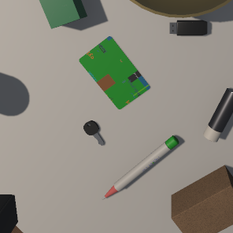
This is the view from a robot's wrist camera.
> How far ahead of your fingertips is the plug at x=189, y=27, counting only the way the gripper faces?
27.2 centimeters
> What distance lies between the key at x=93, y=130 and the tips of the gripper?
30.8 centimeters
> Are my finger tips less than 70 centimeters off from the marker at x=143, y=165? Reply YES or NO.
YES
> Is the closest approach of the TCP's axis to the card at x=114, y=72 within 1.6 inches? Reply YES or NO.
NO
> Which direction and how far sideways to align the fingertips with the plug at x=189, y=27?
4.0 centimeters to the right
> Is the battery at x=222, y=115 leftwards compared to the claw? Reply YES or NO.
NO
